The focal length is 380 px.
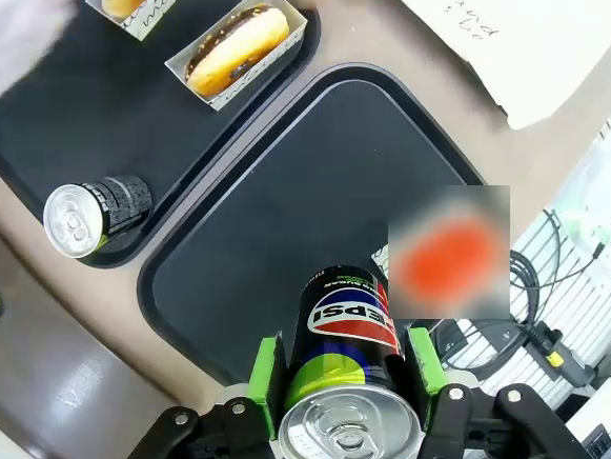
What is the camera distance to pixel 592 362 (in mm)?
637

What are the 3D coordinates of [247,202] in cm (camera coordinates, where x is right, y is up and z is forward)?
(-5.4, 2.5, 35.6)

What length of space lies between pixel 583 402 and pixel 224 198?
2.742ft

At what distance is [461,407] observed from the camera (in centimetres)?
9.0

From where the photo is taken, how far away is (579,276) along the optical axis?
0.584 m

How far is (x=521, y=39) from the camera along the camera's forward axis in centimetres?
31.9

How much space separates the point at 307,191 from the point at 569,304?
579 millimetres

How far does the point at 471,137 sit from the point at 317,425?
34.0 cm

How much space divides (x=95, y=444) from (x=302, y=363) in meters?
0.461

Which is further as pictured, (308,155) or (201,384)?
(201,384)

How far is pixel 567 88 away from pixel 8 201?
620mm

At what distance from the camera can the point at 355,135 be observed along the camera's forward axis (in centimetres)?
35.0

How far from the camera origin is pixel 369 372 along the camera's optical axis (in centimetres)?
11.4

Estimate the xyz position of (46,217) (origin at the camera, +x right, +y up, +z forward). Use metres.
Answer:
(-0.185, 0.010, 0.229)

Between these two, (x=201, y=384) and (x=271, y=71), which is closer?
(x=271, y=71)

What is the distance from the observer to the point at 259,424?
94 millimetres

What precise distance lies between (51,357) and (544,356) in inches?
31.31

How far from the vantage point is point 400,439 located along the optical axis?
0.111 m

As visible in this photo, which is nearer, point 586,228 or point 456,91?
point 456,91

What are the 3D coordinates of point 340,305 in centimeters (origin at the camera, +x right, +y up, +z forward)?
(1.5, -3.2, 15.8)

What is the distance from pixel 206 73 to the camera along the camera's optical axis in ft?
0.819
